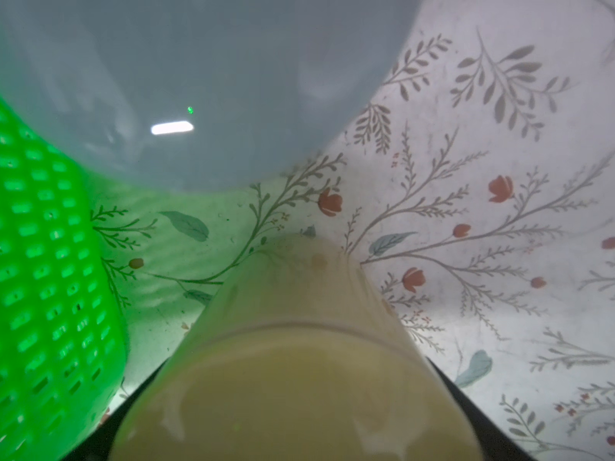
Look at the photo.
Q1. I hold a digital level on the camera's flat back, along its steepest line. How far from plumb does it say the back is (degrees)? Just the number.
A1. 79

